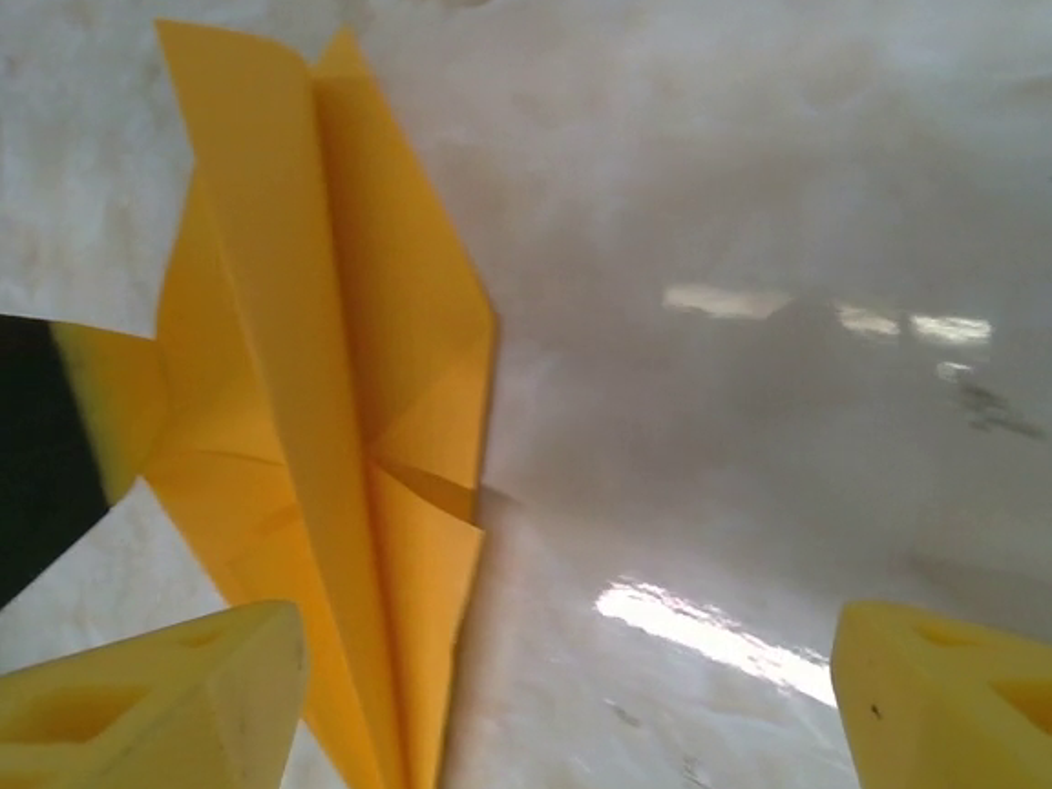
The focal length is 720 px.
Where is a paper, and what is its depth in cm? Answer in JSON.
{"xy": [324, 347], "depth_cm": 15.6}
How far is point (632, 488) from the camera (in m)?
0.133
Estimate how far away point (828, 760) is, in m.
0.114
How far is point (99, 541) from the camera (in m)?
0.256
